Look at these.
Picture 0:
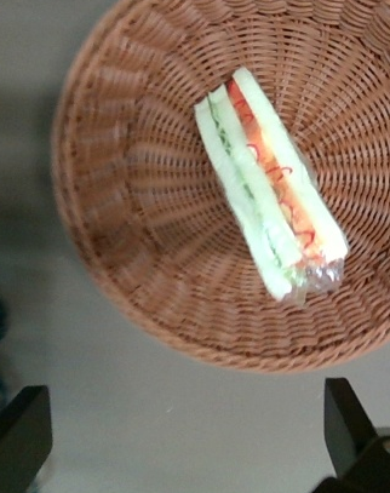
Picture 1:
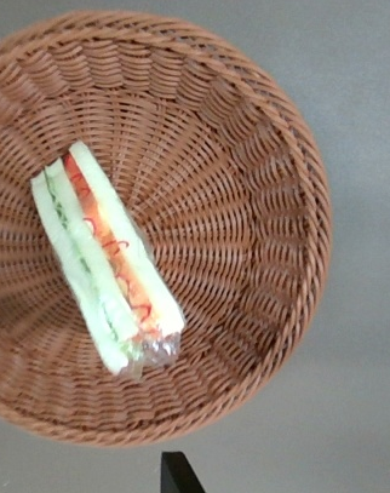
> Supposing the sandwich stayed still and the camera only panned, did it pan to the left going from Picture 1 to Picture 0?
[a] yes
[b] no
[a] yes
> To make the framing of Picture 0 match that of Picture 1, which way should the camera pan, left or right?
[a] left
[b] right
[b] right
